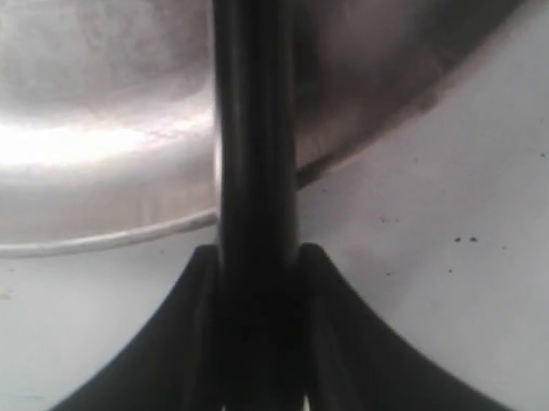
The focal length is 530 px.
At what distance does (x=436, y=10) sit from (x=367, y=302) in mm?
77

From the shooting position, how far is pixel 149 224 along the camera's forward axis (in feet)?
0.44

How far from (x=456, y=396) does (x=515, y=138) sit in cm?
8.3

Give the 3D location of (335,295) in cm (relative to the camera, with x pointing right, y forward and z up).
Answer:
(1.1, 9.3, -1.6)

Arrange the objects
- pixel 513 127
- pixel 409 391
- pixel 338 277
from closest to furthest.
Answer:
pixel 409 391, pixel 338 277, pixel 513 127

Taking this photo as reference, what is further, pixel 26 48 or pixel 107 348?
pixel 107 348

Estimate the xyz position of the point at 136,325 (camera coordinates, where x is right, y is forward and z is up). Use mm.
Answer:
(-38, 148, -33)

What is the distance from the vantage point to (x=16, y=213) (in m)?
0.13

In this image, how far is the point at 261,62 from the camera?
3.73 inches

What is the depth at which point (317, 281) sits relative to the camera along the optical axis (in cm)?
9.8

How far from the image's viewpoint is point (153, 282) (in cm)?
14.3

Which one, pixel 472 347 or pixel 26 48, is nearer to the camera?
pixel 26 48

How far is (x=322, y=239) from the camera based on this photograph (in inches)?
5.50

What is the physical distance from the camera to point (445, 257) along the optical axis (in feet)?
0.47

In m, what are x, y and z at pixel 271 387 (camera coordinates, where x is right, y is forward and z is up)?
(-0.001, 0.104, -0.035)

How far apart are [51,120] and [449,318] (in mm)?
117

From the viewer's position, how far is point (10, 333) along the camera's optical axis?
0.484 feet

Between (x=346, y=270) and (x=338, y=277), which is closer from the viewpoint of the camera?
(x=338, y=277)

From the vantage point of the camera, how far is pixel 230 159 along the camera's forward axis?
98mm

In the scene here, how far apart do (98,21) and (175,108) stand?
0.084 ft

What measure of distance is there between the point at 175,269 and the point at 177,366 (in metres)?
0.07

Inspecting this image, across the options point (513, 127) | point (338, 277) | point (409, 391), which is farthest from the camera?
point (513, 127)

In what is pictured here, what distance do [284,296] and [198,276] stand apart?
1.7 cm
